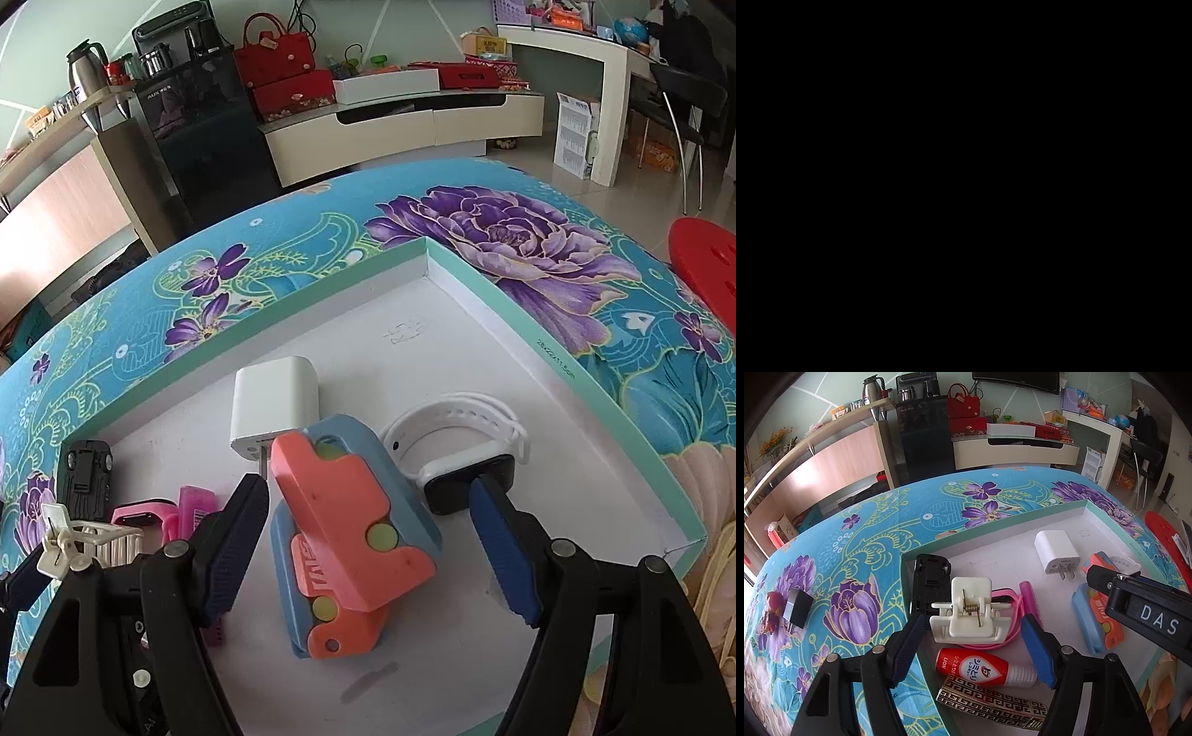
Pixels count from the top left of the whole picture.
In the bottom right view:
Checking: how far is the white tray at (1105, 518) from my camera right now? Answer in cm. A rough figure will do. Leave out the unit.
20

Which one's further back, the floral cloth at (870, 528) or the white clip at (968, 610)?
floral cloth

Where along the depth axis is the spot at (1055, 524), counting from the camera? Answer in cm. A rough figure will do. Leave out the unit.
22

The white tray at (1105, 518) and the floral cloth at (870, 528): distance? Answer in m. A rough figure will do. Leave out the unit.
0.37

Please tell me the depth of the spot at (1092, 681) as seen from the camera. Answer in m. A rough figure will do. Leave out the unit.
0.05

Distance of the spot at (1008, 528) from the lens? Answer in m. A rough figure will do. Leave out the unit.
0.20

